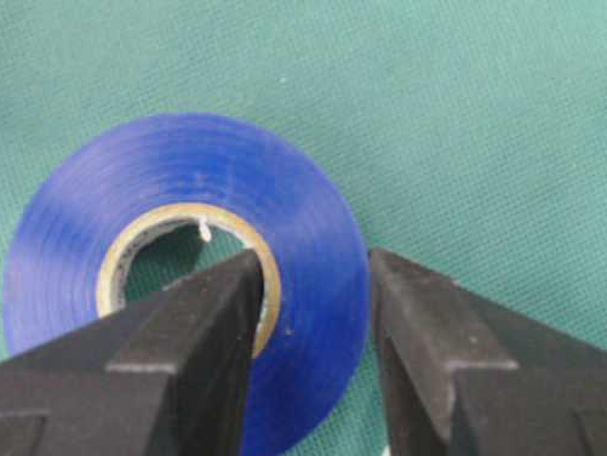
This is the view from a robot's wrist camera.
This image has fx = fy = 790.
Prompt: Does the blue tape at (70, 221) or the point at (485, 160) sit farther from the camera?
a) the blue tape at (70, 221)
b) the point at (485, 160)
Response: b

Prompt: Who's closer to the camera, the point at (262, 224) or the point at (92, 445)?
a) the point at (262, 224)
b) the point at (92, 445)
Response: b

Prompt: Looking at this photo, what's the depth of the point at (16, 311)?
a) 0.096 m
b) 0.142 m
Response: b

Prompt: Estimate depth: the point at (160, 16).
a) 0.329 m
b) 0.619 m
c) 0.175 m
Response: c

Prompt: Depth of the point at (212, 47) from the viewer?
a) 0.287 m
b) 0.176 m
c) 0.467 m
Response: b

Prompt: Could you estimate how far the point at (135, 392) is from the camera?
a) 0.082 m
b) 0.049 m
Response: a

